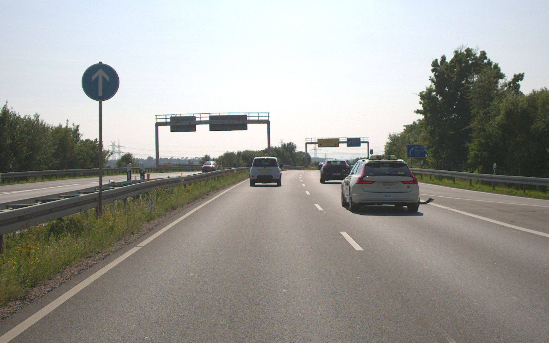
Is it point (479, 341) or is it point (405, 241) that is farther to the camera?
point (405, 241)

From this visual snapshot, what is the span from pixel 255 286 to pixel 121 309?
2.06m

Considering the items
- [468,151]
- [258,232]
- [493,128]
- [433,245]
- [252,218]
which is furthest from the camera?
[468,151]

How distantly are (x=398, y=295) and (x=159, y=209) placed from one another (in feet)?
44.0

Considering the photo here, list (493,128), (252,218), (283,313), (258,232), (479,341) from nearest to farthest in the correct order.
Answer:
(479,341), (283,313), (258,232), (252,218), (493,128)

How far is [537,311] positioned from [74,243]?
741 cm

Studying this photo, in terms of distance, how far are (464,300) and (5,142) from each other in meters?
68.8

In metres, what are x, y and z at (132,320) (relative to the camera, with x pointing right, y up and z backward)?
(-1.29, -1.39, -8.98)

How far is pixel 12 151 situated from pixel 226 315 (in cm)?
6851

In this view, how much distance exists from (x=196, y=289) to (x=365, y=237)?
295 inches

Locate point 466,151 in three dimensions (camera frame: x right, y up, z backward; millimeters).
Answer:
(13646, 1192, -69076)

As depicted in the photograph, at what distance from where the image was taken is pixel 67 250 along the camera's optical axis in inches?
524

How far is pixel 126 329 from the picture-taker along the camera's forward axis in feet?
27.0

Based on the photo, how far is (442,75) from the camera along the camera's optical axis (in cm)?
6966

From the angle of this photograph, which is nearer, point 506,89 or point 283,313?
point 283,313

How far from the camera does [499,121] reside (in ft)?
176

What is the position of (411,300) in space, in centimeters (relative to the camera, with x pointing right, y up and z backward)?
(146, -138, -1030)

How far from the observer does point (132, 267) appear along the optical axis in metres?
13.0

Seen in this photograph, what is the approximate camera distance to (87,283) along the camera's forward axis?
11322 mm

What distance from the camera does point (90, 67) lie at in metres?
19.7

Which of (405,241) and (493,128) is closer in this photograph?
(405,241)

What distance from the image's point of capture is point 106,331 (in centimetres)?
841

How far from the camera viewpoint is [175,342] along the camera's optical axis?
7.93 m
